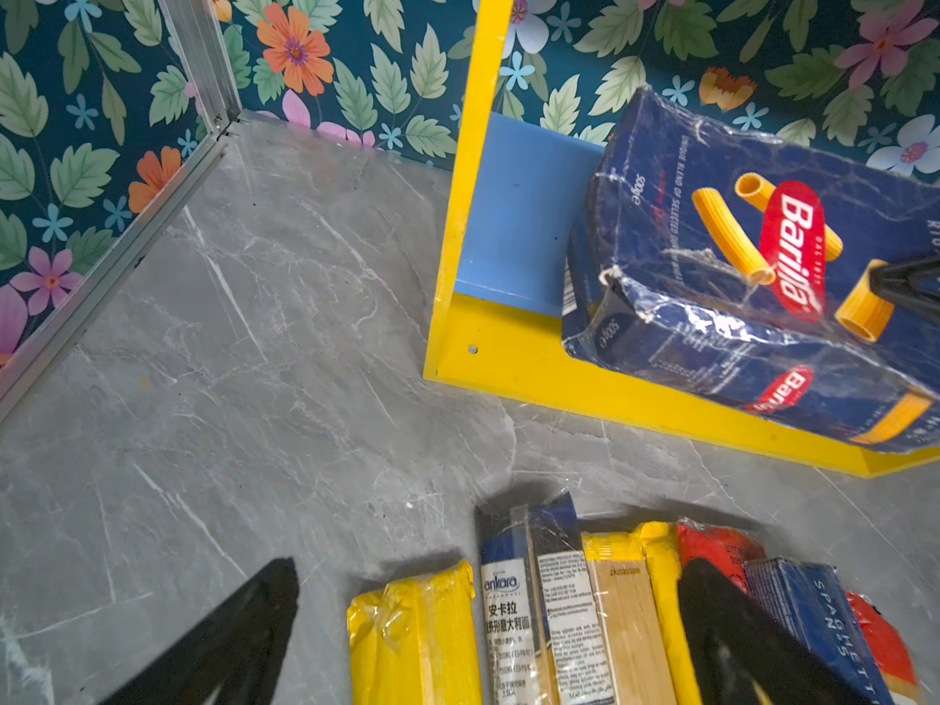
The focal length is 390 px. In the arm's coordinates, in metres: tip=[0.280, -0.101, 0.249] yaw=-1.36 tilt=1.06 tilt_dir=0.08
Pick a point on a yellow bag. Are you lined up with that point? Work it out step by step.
Yellow bag: pixel (410, 625)
Where the gripper would land if it went straight down: (415, 617)
Error right in the picture ≈ -0.003 m
Error up in the picture ≈ -0.004 m
Picture right, in the arm's axes = (cos(yaw), sin(yaw)) = (cos(-1.36), sin(-1.36)) = (0.209, -0.978)
Picture up, in the arm's axes = (-sin(yaw), cos(yaw)) = (0.978, 0.209)
Move = error right · picture right + error up · picture up = -0.003 · (0.209, -0.978) + (-0.004) · (0.978, 0.209) = (-0.005, 0.002) m
Goal = tip + move = (0.280, -0.101) + (-0.005, 0.002) = (0.275, -0.099) m
Length of the move = √((-0.005)² + 0.002²) = 0.005 m
Lined up (within 0.02 m)? 0.005 < 0.02, so yes
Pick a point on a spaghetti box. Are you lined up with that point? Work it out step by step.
Spaghetti box: pixel (732, 228)
Where the gripper would land if it went straight down: (415, 617)
Error right in the picture ≈ 0.133 m
Error up in the picture ≈ 0.155 m
Picture right, in the arm's axes = (cos(yaw), sin(yaw)) = (cos(-1.36), sin(-1.36)) = (0.209, -0.978)
Picture up, in the arm's axes = (-sin(yaw), cos(yaw)) = (0.978, 0.209)
Move = error right · picture right + error up · picture up = 0.133 · (0.209, -0.978) + 0.155 · (0.978, 0.209) = (0.179, -0.098) m
Goal = tip + move = (0.280, -0.101) + (0.179, -0.098) = (0.459, -0.199) m
Length of the move = √(0.179² + (-0.098)²) = 0.204 m
Lined up (within 0.02 m)? 0.204 ≥ 0.02, so no
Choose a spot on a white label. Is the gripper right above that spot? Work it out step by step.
White label: pixel (567, 591)
Where the gripper would land if it went straight down: (415, 617)
Error right in the picture ≈ 0.105 m
Error up in the picture ≈ 0.013 m
Picture right, in the arm's axes = (cos(yaw), sin(yaw)) = (cos(-1.36), sin(-1.36)) = (0.209, -0.978)
Picture up, in the arm's axes = (-sin(yaw), cos(yaw)) = (0.978, 0.209)
Move = error right · picture right + error up · picture up = 0.105 · (0.209, -0.978) + 0.013 · (0.978, 0.209) = (0.035, -0.100) m
Goal = tip + move = (0.280, -0.101) + (0.035, -0.100) = (0.315, -0.201) m
Length of the move = √(0.035² + (-0.100)²) = 0.106 m
Lined up (within 0.02 m)? 0.106 ≥ 0.02, so no
